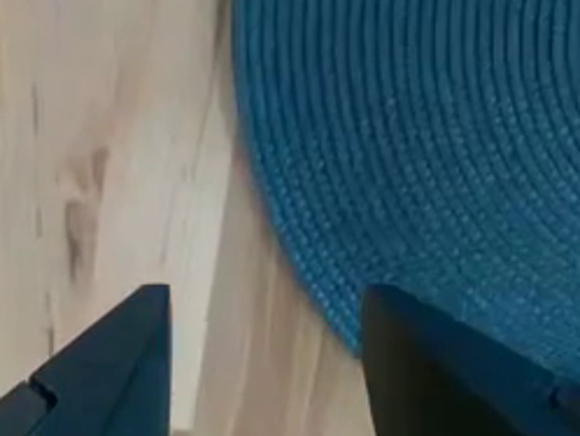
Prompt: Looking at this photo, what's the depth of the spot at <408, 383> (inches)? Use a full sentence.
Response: The distance between the lens and the spot at <408, 383> is 3.5 inches.

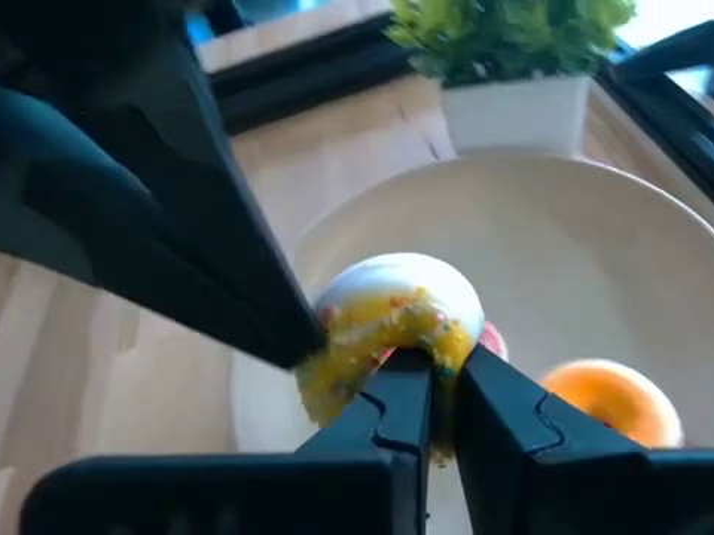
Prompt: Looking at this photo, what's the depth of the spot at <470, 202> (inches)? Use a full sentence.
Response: The distance between the lens and the spot at <470, 202> is 9.0 inches.

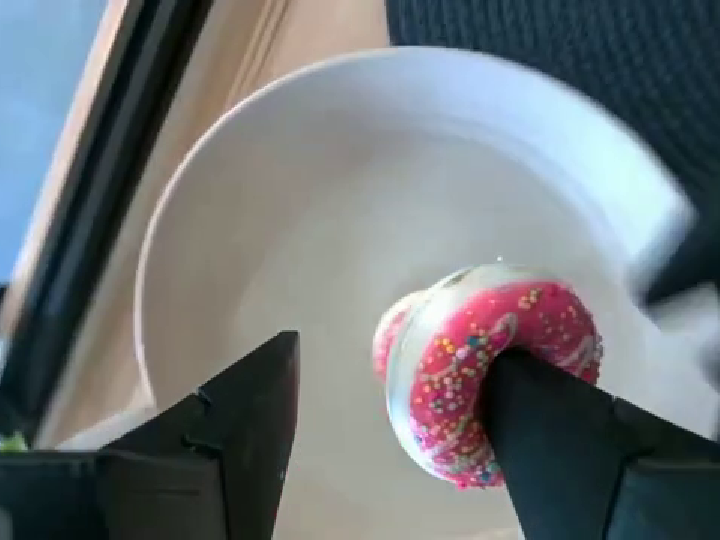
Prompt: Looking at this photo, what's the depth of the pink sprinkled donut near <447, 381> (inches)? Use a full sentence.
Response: The distance between the lens and the pink sprinkled donut near <447, 381> is 3.4 inches.

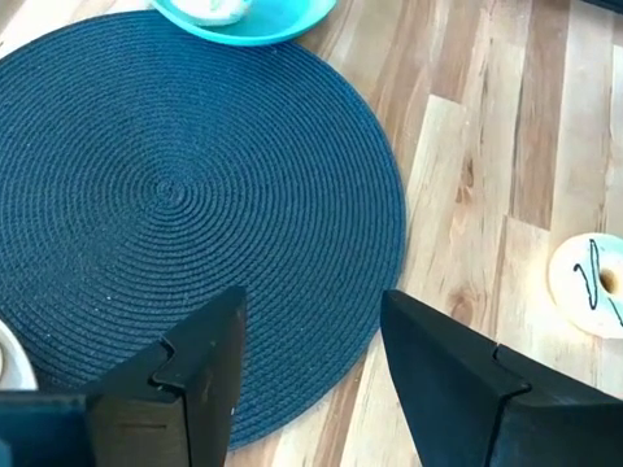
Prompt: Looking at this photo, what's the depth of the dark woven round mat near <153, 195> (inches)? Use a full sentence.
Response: The distance between the lens and the dark woven round mat near <153, 195> is 12.8 inches.

